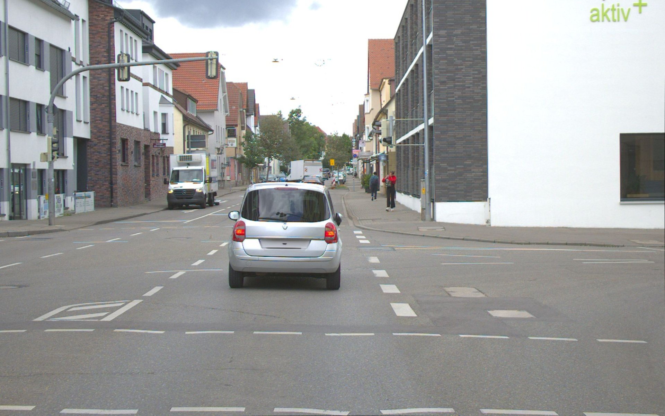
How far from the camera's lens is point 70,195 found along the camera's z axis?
4855cm

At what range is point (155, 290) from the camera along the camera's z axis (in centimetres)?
1727

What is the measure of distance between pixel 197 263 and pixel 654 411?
1536 centimetres

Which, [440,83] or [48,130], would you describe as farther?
[48,130]

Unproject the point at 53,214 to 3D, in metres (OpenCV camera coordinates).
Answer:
(-10.60, 0.40, 45.47)

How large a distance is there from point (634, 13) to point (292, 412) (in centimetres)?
3331

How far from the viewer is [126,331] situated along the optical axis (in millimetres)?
12355

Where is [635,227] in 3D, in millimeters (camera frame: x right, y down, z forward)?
(9610, 751, 37427)

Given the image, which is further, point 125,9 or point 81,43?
point 125,9

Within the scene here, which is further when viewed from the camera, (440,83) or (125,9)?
(125,9)

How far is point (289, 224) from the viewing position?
16.6 meters

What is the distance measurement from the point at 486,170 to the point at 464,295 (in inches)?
891

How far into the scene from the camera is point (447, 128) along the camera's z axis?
129 ft

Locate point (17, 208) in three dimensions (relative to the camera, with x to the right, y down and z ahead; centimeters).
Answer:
(-1194, 17, 4530)

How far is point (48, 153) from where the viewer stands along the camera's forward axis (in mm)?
49973

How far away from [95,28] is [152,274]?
42576 millimetres

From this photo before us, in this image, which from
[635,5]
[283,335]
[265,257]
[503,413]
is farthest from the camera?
[635,5]

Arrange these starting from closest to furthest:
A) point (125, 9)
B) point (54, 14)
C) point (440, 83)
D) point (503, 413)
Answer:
1. point (503, 413)
2. point (440, 83)
3. point (54, 14)
4. point (125, 9)

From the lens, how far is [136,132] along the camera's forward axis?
63.9m

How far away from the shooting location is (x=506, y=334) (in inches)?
496

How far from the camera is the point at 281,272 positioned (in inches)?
653

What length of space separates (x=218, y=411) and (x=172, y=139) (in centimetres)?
7053

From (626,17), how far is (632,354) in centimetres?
2933
